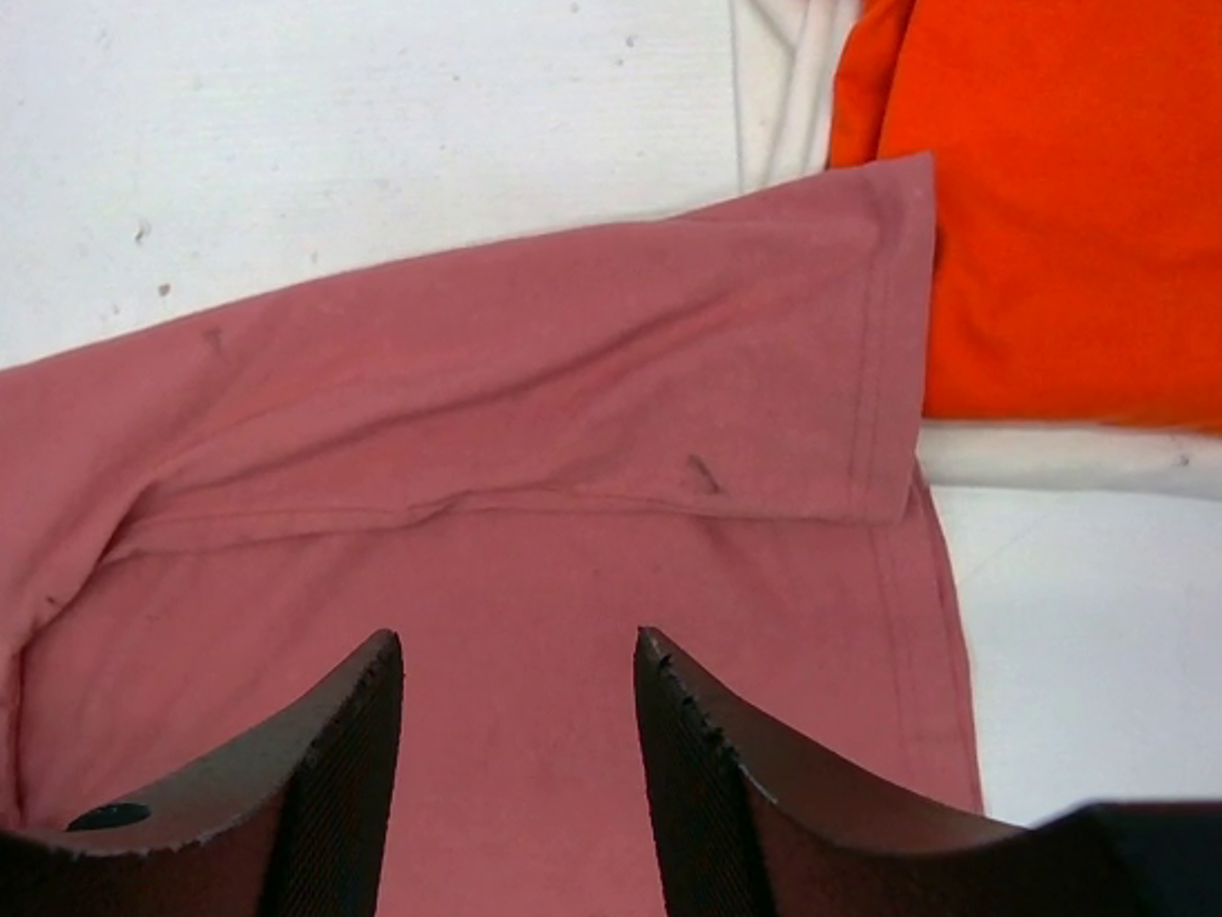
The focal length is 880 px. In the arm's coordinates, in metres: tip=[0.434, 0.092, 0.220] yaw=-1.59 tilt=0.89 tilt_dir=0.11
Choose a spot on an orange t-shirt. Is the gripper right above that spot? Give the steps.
Orange t-shirt: at (1062, 97)
Going straight down, the gripper lands at: (611, 569)
Error right in the picture ~ 0.149 m
Error up in the picture ~ 0.153 m
Picture right, in the arm's axes = (cos(yaw), sin(yaw)) = (cos(-1.59), sin(-1.59)) = (-0.019, -1.000)
Picture up, in the arm's axes = (-sin(yaw), cos(yaw)) = (1.000, -0.019)
Move = error right * picture right + error up * picture up = 0.149 * (-0.019, -1.000) + 0.153 * (1.000, -0.019) = (0.150, -0.152) m
Target = tip + move = (0.434, 0.092) + (0.150, -0.152) = (0.584, -0.060) m
Distance to move = sqrt(0.150**2 + (-0.152)**2) = 0.214 m
Lined up (within 0.02 m)? 0.214 >= 0.02, so no
